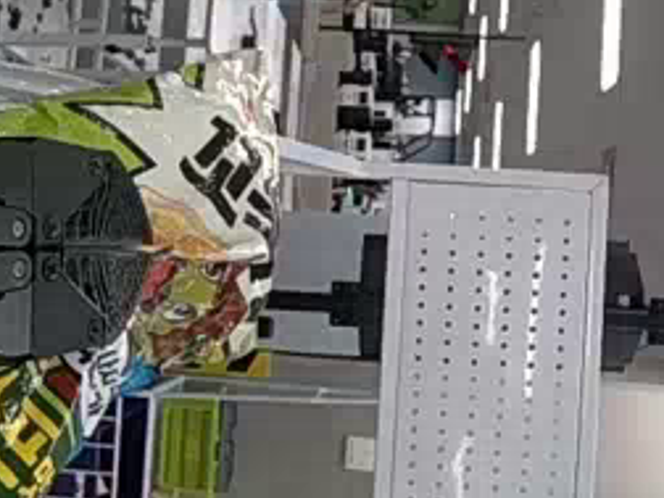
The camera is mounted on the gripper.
Would the spot at <546, 362> be more than 1 meter from the camera in this shot? Yes or no? no
Less than 4.8 meters between the lens and the spot at <312, 449>? Yes or no? yes
is the spot at <309, 254> further away than 4 meters from cam
Yes or no? no
I'm trying to figure out how much farther back the spot at <177, 3> is than the spot at <625, 335>. Any idea? Report lengths in meters. 1.55 meters
Estimate the distance between the camera and the spot at <409, 9>. Report lengths in meters. 7.24 meters
